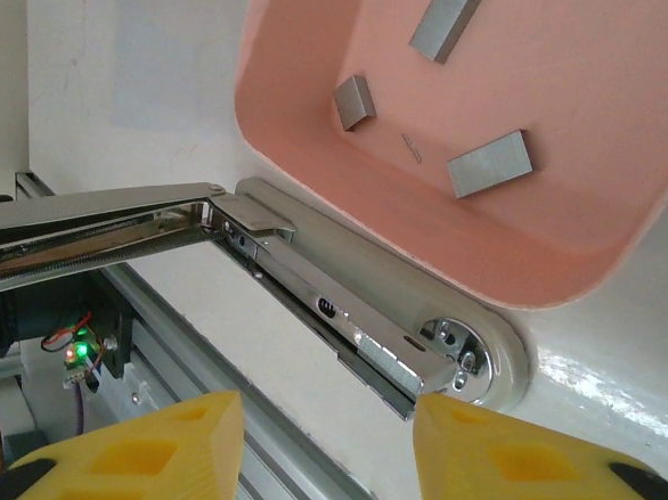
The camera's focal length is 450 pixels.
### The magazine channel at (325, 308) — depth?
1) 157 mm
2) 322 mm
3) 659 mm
1

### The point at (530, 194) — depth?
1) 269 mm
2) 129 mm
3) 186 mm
2

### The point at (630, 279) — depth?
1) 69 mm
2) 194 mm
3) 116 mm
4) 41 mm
3

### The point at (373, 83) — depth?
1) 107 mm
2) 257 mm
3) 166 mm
3

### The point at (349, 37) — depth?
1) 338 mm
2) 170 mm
2

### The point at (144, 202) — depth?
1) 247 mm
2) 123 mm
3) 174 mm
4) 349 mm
3

